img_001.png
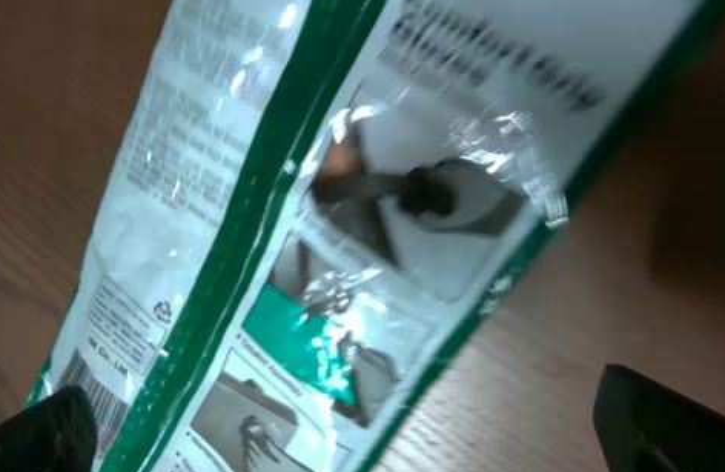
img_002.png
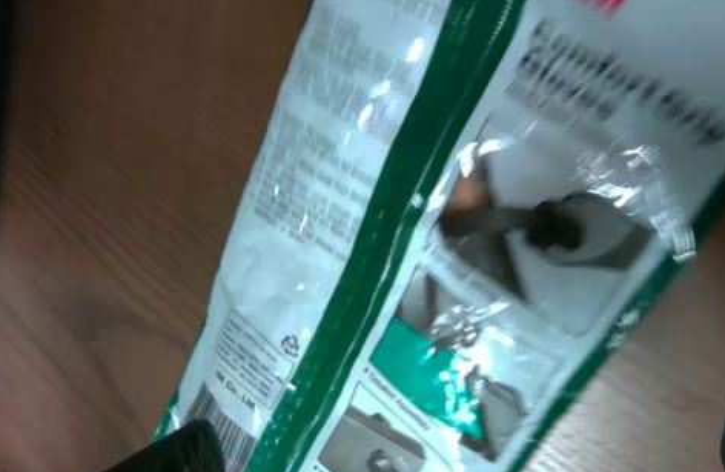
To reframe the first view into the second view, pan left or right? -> left
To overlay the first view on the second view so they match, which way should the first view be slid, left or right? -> right
